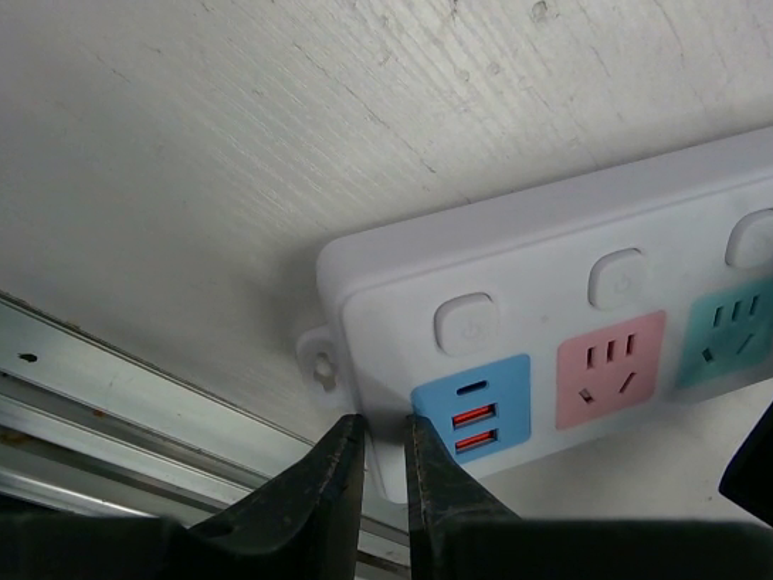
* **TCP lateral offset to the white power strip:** Right 4 cm.
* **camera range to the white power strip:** 14 cm.
